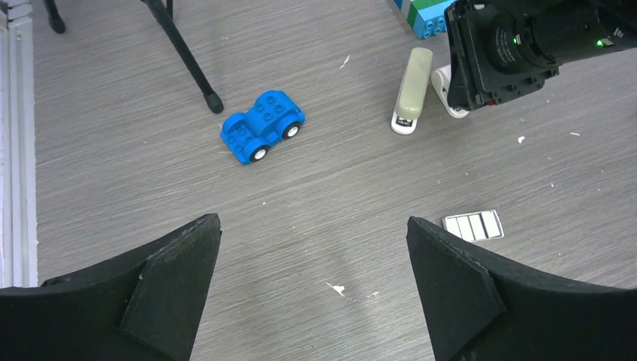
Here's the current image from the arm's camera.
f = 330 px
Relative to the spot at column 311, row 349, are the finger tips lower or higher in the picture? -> higher
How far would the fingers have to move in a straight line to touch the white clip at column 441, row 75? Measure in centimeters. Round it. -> roughly 32 cm
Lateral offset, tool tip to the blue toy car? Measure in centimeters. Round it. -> left by 7 cm
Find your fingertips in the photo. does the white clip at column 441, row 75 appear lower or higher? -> higher
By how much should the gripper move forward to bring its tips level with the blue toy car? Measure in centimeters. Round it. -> roughly 20 cm
